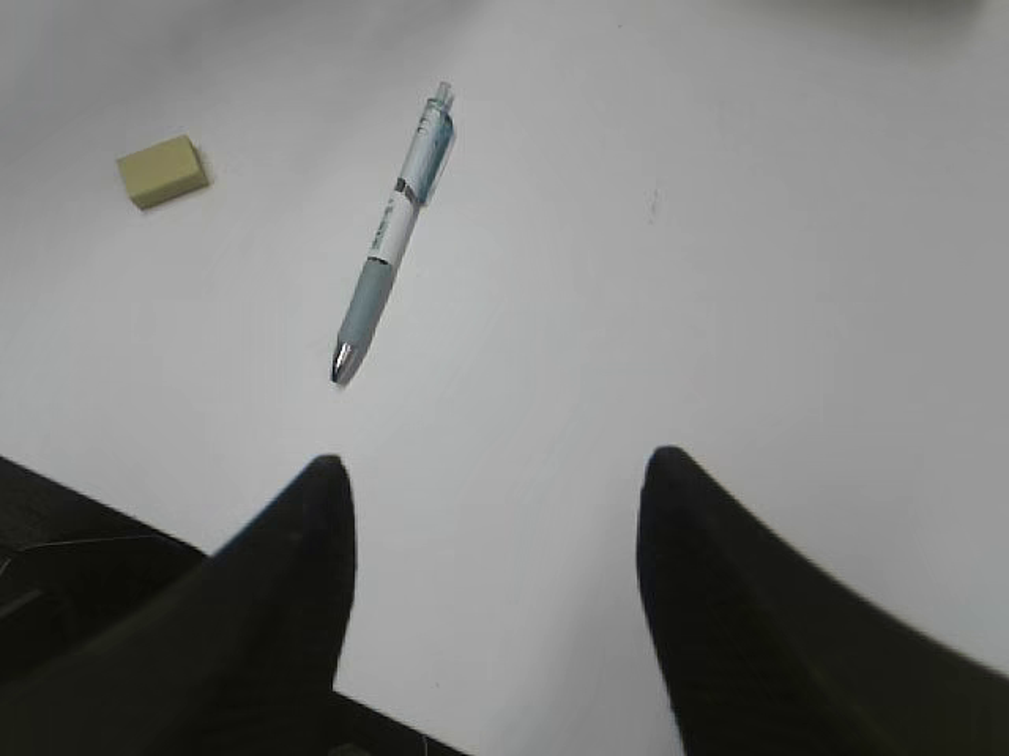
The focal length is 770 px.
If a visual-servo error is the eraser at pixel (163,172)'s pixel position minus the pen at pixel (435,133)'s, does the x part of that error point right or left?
left

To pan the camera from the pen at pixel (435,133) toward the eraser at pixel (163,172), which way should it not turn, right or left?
right

